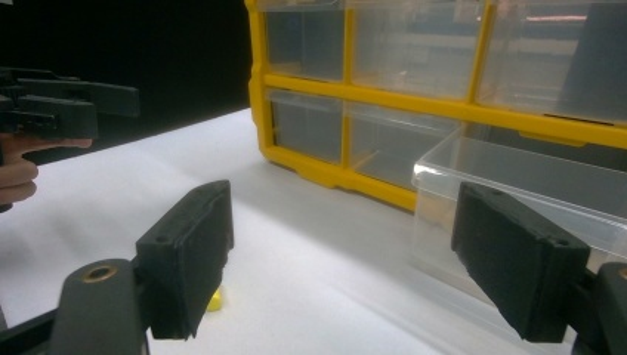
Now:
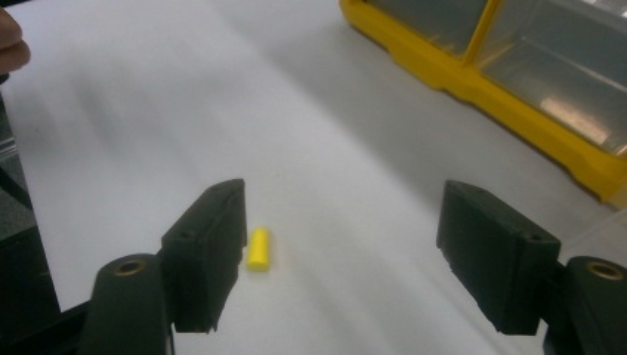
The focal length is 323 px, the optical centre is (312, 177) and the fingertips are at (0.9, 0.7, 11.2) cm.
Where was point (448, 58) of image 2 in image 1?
[334, 167]
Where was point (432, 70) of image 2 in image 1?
[326, 175]
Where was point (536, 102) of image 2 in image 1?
[393, 181]
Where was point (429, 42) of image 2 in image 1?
[321, 160]
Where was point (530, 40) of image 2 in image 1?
[383, 152]
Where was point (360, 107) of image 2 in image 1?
[281, 205]
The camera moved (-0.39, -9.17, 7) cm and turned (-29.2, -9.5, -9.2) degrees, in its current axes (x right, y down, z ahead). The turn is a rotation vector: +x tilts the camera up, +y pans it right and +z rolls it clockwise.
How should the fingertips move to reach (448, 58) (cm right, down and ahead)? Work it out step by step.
Same point in image 1: (334, 167)
Lens distortion: small
Without the rotation = (334, 167) rotated by (29.2, 9.5, 9.2) degrees = (415, -10)
Shift in y = -10 - 58 = -68 px
Pixels from centre = -10 - 177 = -187 px
Depth = (focal length * move down - pixels from centre * move ahead) / shift = (323 * (-9.17) - (-187) * 7) / (-68) = (-2961.91 - (-1309)) / (-68) = -1652.91 / (-68) = 24.3 cm
Right of the camera = (x - centre x) * depth / focal length = (448 - 312) * 24.3 / 323 = 10.2 cm
Down from the camera = (y - centre y) * depth / focal length = (58 - 177) * 24.3 / 323 = -9.0 cm
Offset = (right, down, depth) - fingertips = (10.2, -9.0, 24.3) - (0.9, 0.7, 11.2) = (9.3, -9.7, 13.1) cm
Between the fingers? no
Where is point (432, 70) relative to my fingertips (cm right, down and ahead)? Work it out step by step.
Same point in image 1: (326, 175)
Lens distortion: small
Without the rotation = (326, 175) rotated by (29.2, 9.5, 9.2) degrees = (403, 0)
Shift in y = 0 - 70 = -70 px
Pixels from centre = 0 - 177 = -177 px
Depth = (focal length * move down - pixels from centre * move ahead) / shift = (323 * (-9.17) - (-177) * 7) / (-70) = (-2961.91 - (-1239)) / (-70) = -1722.91 / (-70) = 24.6 cm
Right of the camera = (x - centre x) * depth / focal length = (432 - 312) * 24.6 / 323 = 9.1 cm
Down from the camera = (y - centre y) * depth / focal length = (70 - 177) * 24.6 / 323 = -8.1 cm
Offset = (right, down, depth) - fingertips = (9.1, -8.1, 24.6) - (0.9, 0.7, 11.2) = (8.2, -8.8, 13.4) cm
Between the fingers? no
